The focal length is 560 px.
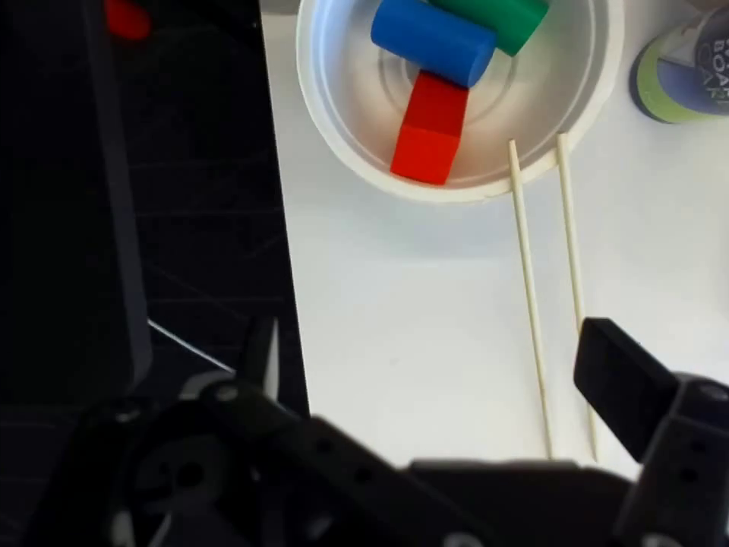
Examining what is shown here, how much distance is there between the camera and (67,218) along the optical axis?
234 mm

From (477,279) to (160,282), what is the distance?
3.022 ft

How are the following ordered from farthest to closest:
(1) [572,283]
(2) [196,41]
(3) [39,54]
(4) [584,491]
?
1. (2) [196,41]
2. (1) [572,283]
3. (3) [39,54]
4. (4) [584,491]

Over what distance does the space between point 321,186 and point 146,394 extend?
40.00 inches

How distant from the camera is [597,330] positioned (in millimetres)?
153

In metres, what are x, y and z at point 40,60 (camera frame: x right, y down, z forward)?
(-0.132, -0.087, 0.217)

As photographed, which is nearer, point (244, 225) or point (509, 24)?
point (509, 24)

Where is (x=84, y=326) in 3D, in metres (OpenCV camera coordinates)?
(-0.128, 0.024, 0.245)

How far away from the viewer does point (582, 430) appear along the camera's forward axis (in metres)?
0.382

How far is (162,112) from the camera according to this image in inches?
41.54

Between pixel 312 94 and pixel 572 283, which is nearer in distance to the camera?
pixel 312 94

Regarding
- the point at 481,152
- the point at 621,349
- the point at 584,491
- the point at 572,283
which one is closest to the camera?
the point at 584,491

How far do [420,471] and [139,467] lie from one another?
48 mm

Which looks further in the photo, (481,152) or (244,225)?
(244,225)

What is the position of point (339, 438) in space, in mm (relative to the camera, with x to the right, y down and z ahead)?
(-4, 28, 93)

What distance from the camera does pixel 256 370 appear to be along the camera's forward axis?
0.411 ft

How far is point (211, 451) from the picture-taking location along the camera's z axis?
0.361 feet

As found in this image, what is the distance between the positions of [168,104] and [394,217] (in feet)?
2.792

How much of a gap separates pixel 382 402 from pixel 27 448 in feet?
4.187

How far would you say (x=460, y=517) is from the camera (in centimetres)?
7.5

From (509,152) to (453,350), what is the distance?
14.2 centimetres

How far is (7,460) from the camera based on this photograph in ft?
4.290

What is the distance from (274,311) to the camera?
3.726 feet
